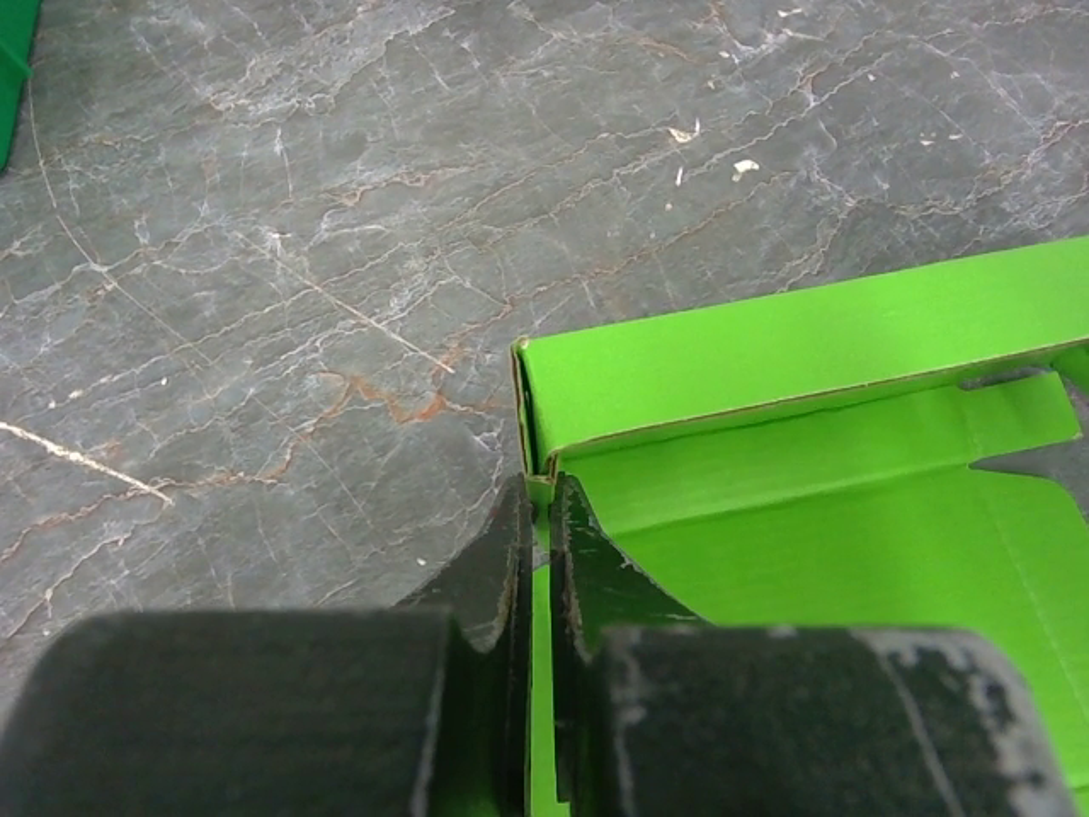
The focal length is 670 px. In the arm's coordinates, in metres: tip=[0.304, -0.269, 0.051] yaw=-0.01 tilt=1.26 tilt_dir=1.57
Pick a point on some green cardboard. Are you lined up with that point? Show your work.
Green cardboard: pixel (776, 450)
Where the gripper would land if it went straight down: (544, 497)
Error right in the image ≈ 0.064 m
Error up in the image ≈ 0.023 m
Image right, in the arm's axes = (cos(yaw), sin(yaw)) = (cos(-0.01), sin(-0.01)) = (1.000, -0.010)
Image up, in the arm's axes = (-sin(yaw), cos(yaw)) = (0.010, 1.000)
Move = error right · image right + error up · image up = 0.064 · (1.000, -0.010) + 0.023 · (0.010, 1.000) = (0.064, 0.022) m
New position = tip + move = (0.304, -0.269) + (0.064, 0.022) = (0.368, -0.247) m
Length of the move = √(0.064² + 0.022²) = 0.068 m
Lined up (within 0.02 m)? 0.068 ≥ 0.02, so no
